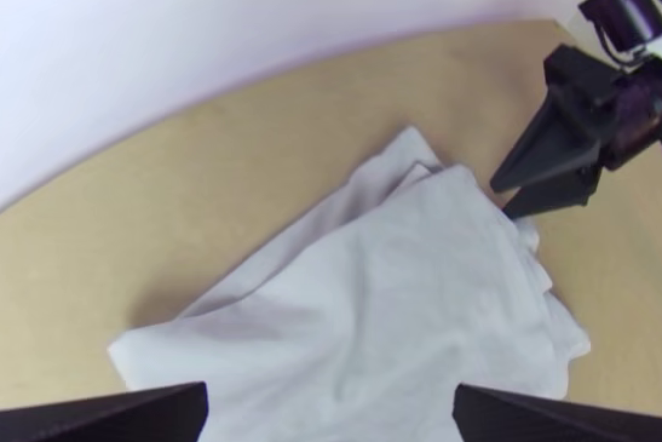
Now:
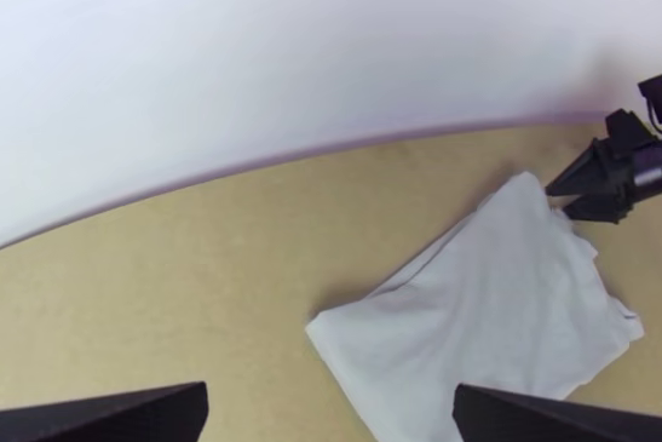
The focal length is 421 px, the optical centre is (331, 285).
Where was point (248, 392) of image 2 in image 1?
out of view
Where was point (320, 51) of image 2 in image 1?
[60, 26]
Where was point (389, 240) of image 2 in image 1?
[203, 228]
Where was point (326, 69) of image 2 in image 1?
[79, 43]
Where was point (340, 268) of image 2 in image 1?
[145, 280]
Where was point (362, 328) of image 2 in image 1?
[177, 354]
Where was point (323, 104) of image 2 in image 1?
[98, 83]
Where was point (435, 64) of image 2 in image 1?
out of view
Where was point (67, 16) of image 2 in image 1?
out of view
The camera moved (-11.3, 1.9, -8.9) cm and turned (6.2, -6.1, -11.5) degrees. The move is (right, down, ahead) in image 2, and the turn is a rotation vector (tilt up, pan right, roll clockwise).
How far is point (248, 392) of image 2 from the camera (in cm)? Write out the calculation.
Match in image 1: out of view, so can't triangulate
Depth by eye ≈ 33.1 cm
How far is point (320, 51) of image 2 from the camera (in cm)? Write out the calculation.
Match in image 1: (60, 26)
Lens distortion: too large to triangulate
Depth by eye ≈ 32.0 cm
